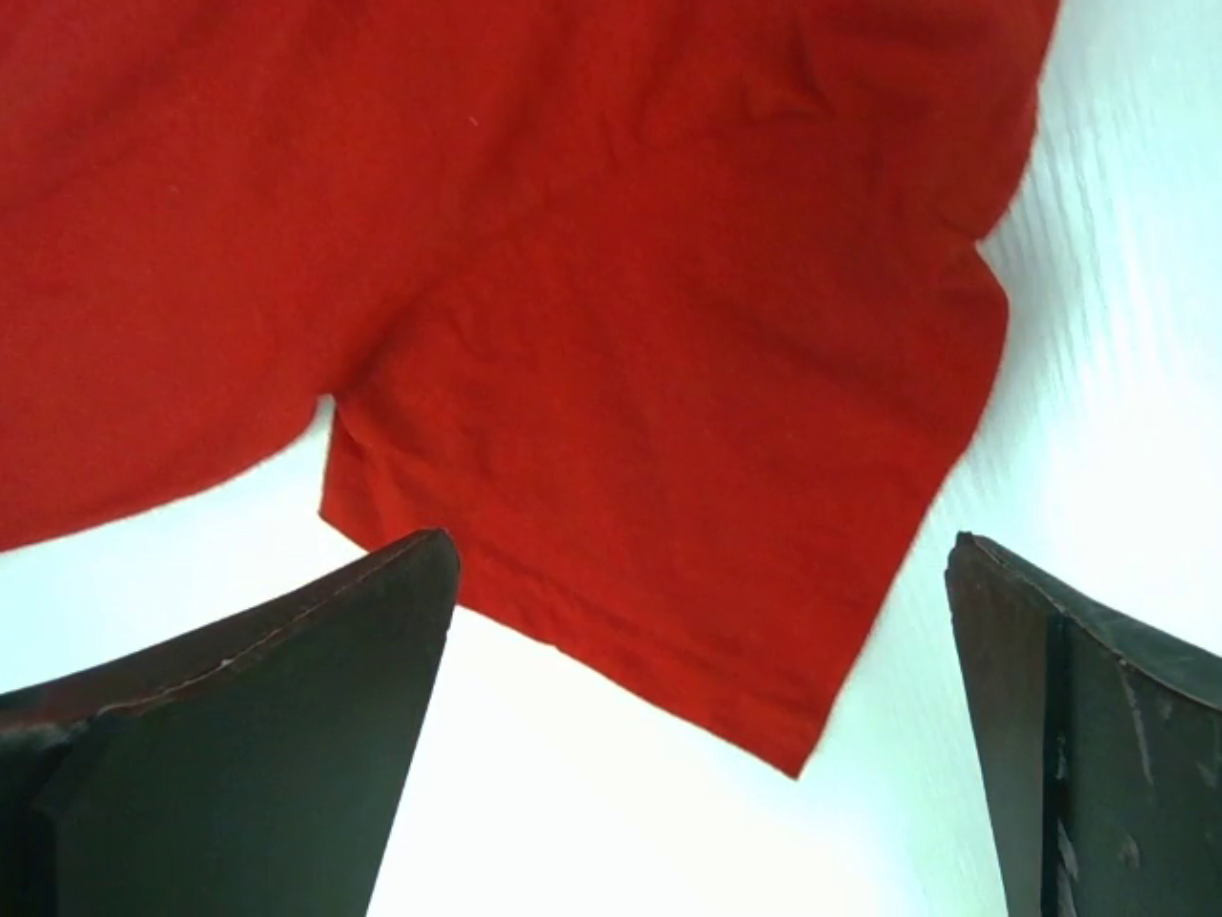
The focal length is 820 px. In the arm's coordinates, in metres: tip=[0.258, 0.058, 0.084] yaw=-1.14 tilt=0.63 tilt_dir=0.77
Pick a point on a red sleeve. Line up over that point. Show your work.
Red sleeve: at (667, 402)
Where the gripper would land: (768, 447)
Gap right in the image: about -0.027 m
Gap up in the image: about 0.011 m
Image right, in the arm's axes = (cos(yaw), sin(yaw)) = (cos(-1.14), sin(-1.14)) = (0.418, -0.909)
Image up, in the arm's axes = (-sin(yaw), cos(yaw)) = (0.909, 0.418)
Move = gap right * image right + gap up * image up = -0.027 * (0.418, -0.909) + 0.011 * (0.909, 0.418) = (-0.001, 0.029) m
Goal = tip + move = (0.258, 0.058) + (-0.001, 0.029) = (0.257, 0.087) m
Length of the move = sqrt((-0.001)^2 + 0.029^2) = 0.029 m
Lined up already (within 0.02 m)? 0.029 >= 0.02, so no
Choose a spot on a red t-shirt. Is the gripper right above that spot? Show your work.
Red t-shirt: at (577, 228)
Where the gripper would land: (768, 447)
Gap right in the image: about -0.049 m
Gap up in the image: about 0.056 m
Image right, in the arm's axes = (cos(yaw), sin(yaw)) = (cos(-1.14), sin(-1.14)) = (0.418, -0.909)
Image up, in the arm's axes = (-sin(yaw), cos(yaw)) = (0.909, 0.418)
Move = gap right * image right + gap up * image up = -0.049 * (0.418, -0.909) + 0.056 * (0.909, 0.418) = (0.030, 0.068) m
Goal = tip + move = (0.258, 0.058) + (0.030, 0.068) = (0.288, 0.126) m
Length of the move = sqrt(0.030^2 + 0.068^2) = 0.074 m
Lined up (within 0.02 m)? 0.074 >= 0.02, so no
